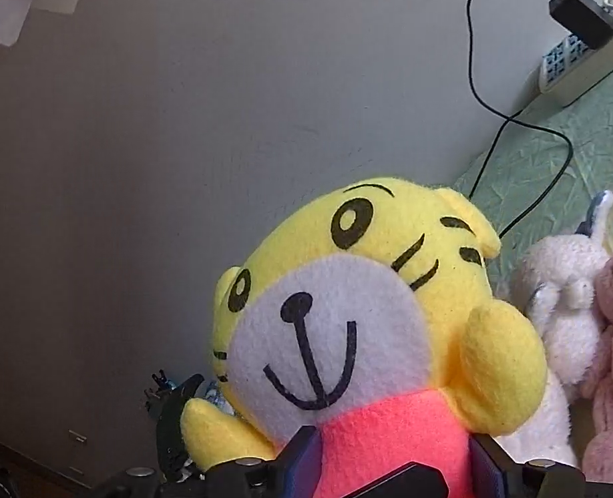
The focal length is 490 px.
whats closer to the camera the spot at column 157, row 103 or the spot at column 252, row 298
Reply in plain English. In this photo, of the spot at column 157, row 103 and the spot at column 252, row 298, the one closer to the camera is the spot at column 252, row 298.
How far away from the viewer does the spot at column 611, row 474 sit? Reply in plain English. From where the picture was taken, the spot at column 611, row 474 is about 20.5 cm away.
Range to the spot at column 558, row 248? Reply in plain English. The camera's distance to the spot at column 558, row 248 comes out to 29.8 cm.
farther from camera: the spot at column 338, row 235 or the spot at column 521, row 240? Reply in plain English. Comparing the spot at column 521, row 240 and the spot at column 338, row 235, the more distant object is the spot at column 521, row 240.
how far the spot at column 521, row 240 from the spot at column 252, row 298
Reply in plain English. A straight line from the spot at column 521, row 240 to the spot at column 252, row 298 would be 37.3 cm long.
depth from camera for the spot at column 609, row 129
Reply in plain English. Looking through the camera, the spot at column 609, row 129 is about 41.3 cm away.
If I drew a straight line from the spot at column 609, row 129 to the spot at column 157, row 103, how long would it be? Reply in plain English. Measured point to point, the spot at column 609, row 129 and the spot at column 157, row 103 are 63.0 cm apart.
